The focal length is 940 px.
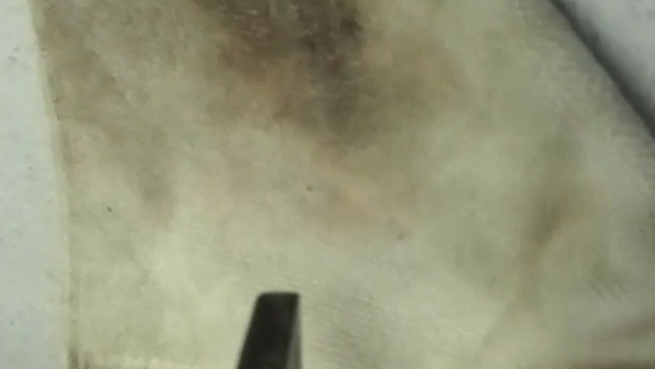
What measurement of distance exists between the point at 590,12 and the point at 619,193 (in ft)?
0.13

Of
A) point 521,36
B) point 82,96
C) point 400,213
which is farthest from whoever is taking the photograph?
point 82,96

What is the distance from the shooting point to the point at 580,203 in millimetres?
210

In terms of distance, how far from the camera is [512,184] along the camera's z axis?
220mm

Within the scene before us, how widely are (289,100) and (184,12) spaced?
0.04 meters

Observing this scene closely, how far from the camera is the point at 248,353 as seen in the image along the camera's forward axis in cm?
13.4

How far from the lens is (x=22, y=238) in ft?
1.16

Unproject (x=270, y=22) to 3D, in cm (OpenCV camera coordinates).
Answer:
(-1.4, -4.0, 23.3)

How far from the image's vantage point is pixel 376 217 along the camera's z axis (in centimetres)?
25.5

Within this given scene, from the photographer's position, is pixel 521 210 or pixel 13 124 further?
pixel 13 124

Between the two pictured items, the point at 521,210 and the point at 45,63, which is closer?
the point at 521,210

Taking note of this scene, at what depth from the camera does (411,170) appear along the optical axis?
0.24 m

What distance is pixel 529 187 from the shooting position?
21.7 cm

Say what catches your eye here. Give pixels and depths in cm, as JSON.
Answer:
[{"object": "dark stain", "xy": [281, 9], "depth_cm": 22.8}]

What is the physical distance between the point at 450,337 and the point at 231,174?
0.257ft

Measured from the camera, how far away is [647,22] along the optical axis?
186 mm

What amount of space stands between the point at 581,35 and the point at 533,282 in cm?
6.4

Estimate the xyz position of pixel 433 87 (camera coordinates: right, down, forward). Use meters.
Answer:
(0.025, -0.022, 0.216)
